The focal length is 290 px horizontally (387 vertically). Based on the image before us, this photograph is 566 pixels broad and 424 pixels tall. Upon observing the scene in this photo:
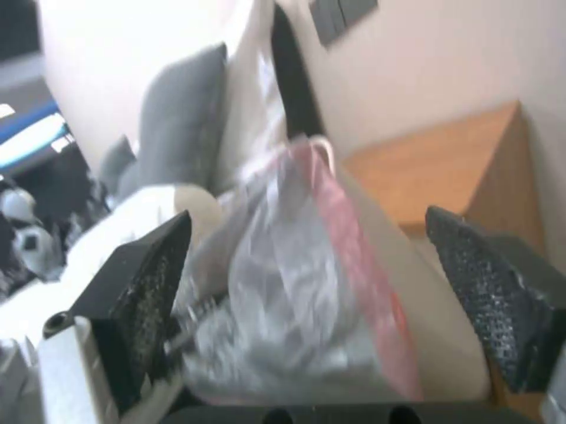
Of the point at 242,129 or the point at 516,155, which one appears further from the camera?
the point at 242,129

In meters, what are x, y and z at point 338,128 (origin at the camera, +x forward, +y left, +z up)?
(0.852, -0.164, 0.189)

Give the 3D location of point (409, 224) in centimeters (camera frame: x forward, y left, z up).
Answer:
(40.4, -17.9, -1.3)

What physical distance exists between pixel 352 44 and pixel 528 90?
1.231ft

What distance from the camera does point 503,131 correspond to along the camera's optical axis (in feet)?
1.549

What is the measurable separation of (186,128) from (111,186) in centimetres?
82.0

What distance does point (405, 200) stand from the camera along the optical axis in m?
0.456

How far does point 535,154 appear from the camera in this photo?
559 millimetres

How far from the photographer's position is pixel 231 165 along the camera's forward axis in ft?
2.669

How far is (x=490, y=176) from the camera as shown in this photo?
418 mm

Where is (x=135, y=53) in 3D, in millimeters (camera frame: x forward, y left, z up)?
(1485, 779, 628)

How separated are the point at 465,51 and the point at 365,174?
26.8 centimetres

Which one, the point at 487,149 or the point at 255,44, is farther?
the point at 255,44

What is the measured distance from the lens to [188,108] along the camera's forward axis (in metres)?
0.728

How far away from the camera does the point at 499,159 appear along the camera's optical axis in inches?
17.47

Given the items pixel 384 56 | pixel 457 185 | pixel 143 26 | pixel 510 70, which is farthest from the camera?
pixel 143 26

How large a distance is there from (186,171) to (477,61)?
0.655 m

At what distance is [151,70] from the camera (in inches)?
56.75

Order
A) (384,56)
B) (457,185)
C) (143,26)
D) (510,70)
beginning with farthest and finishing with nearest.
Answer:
(143,26) → (384,56) → (510,70) → (457,185)

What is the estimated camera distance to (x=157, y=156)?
27.17 inches

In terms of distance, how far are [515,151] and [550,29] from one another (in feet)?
0.528

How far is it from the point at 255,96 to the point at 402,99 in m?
0.384

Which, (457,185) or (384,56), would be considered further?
(384,56)
